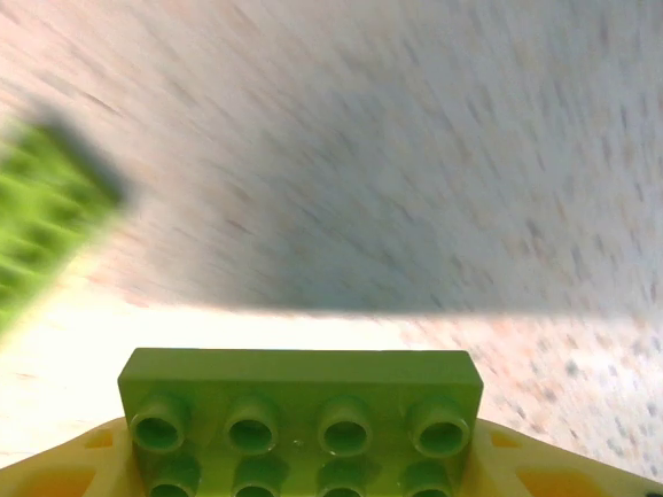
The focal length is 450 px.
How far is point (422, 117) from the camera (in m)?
0.11
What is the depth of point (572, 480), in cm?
7.0
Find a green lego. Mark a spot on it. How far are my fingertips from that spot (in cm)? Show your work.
Where the fingertips would meet: pixel (304, 447), depth ~ 9.3 cm
Green lego: pixel (258, 429), depth ~ 8.0 cm
Ahead = object depth - fingertip depth = 8.0 - 9.3 = -1.3 cm
Right of the fingertips ~ -0.8 cm
Down from the fingertips ~ -0.8 cm
Total distance = sqrt(ahead**2 + right**2 + down**2) = sqrt((-1.3)**2 + (-0.8)**2 + (-0.8)**2) = 1.7 cm
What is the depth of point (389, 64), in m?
0.11
